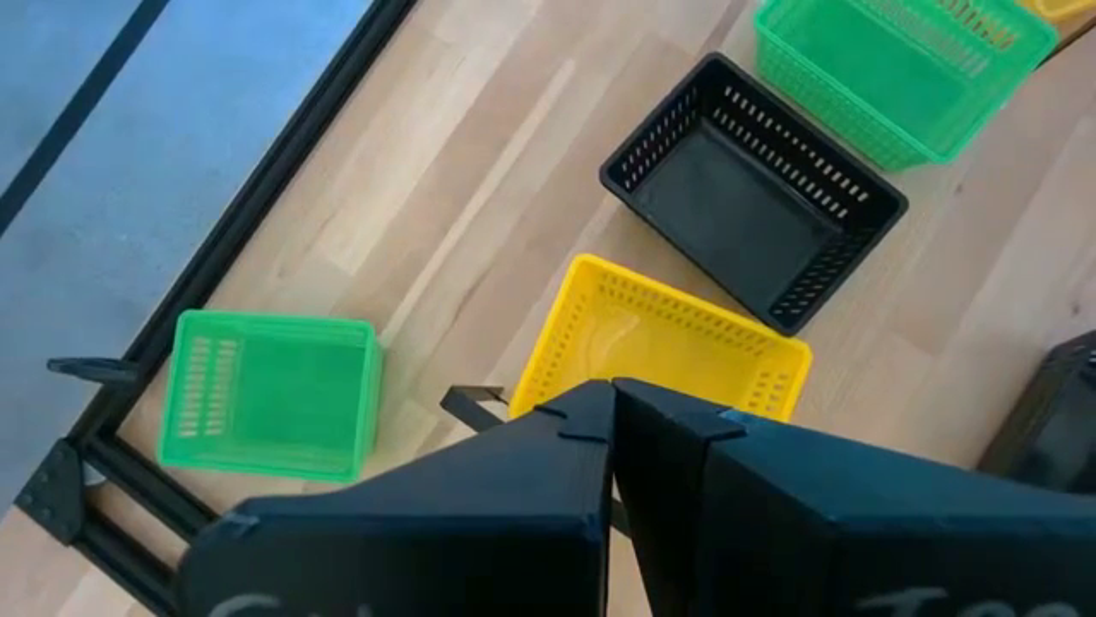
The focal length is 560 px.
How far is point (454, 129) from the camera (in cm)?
46.9
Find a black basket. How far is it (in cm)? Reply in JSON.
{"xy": [756, 194], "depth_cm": 40.4}
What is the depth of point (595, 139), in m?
0.458
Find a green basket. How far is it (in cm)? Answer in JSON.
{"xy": [276, 376], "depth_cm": 44.7}
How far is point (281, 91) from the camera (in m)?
1.387
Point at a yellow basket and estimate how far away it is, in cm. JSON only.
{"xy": [629, 328], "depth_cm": 40.3}
